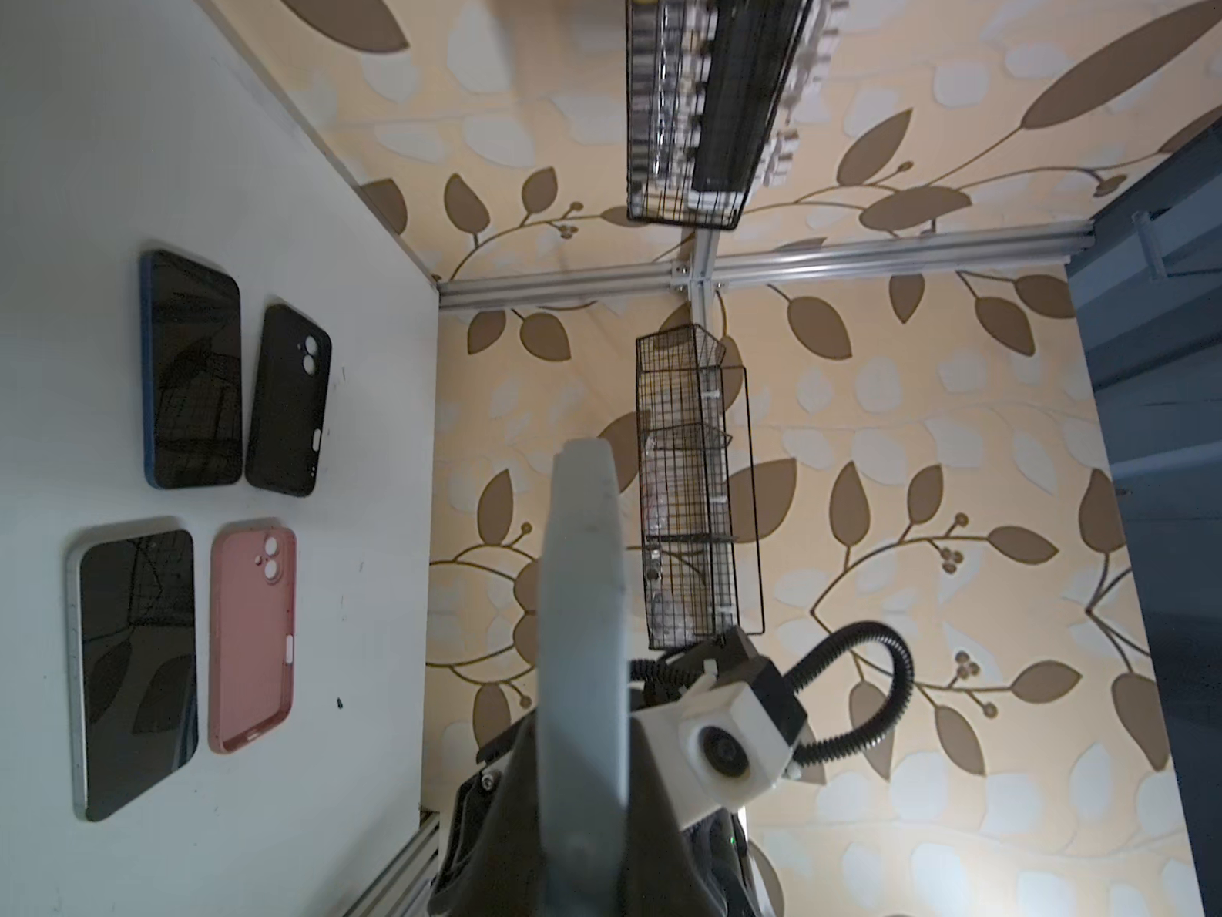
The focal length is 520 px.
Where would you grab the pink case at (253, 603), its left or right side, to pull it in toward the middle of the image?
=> Right.
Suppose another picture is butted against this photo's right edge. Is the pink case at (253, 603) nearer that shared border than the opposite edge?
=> No.
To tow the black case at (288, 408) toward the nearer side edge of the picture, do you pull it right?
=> No.
